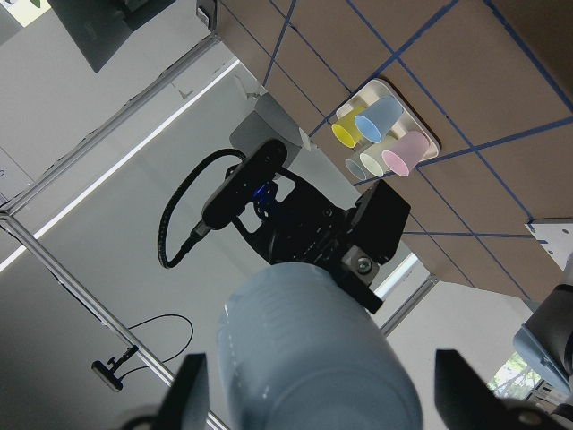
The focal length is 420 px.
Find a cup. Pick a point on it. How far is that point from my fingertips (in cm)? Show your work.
Where the fingertips would meet: pixel (318, 365), depth ≈ 16.0 cm
Cup: pixel (380, 116), depth ≈ 87.8 cm
Forward = object depth − fingertip depth = 87.8 − 16.0 = 71.8 cm
Right of the fingertips ≈ 18.3 cm
Down from the fingertips ≈ -26.6 cm
Total distance = √(forward² + right² + down²) = √(71.8² + 18.3² + (-26.6)²) = 78.7 cm
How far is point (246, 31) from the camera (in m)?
1.238
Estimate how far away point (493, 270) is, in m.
1.157
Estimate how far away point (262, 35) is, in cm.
117.3
